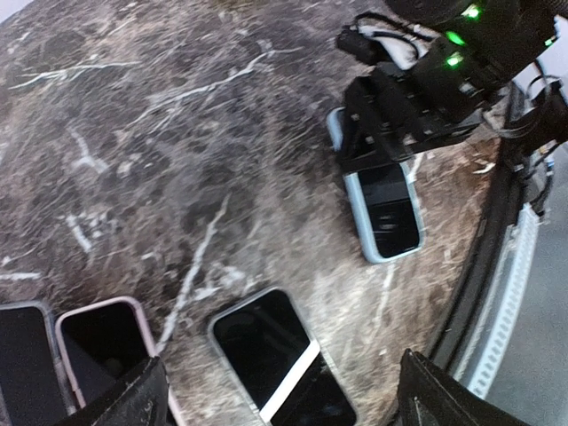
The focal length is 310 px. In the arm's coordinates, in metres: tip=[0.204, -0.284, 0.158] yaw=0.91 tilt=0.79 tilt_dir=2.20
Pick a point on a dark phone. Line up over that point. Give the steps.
Dark phone: at (42, 407)
Where the gripper would land: (234, 343)
Error right in the picture ≈ -0.161 m
Error up in the picture ≈ -0.072 m
Picture right, in the arm's axes = (cos(yaw), sin(yaw)) = (cos(0.91), sin(0.91)) = (0.614, 0.790)
Picture up, in the arm's axes = (-sin(yaw), cos(yaw)) = (-0.790, 0.614)
Move = error right × picture right + error up × picture up = -0.161 × (0.614, 0.790) + (-0.072) × (-0.790, 0.614) = (-0.042, -0.171) m
Target = tip + move = (0.204, -0.284) + (-0.042, -0.171) = (0.162, -0.455) m
Length of the move = √((-0.042)² + (-0.171)²) = 0.176 m
Lined up to begin with (within 0.02 m)? 0.176 ≥ 0.02, so no
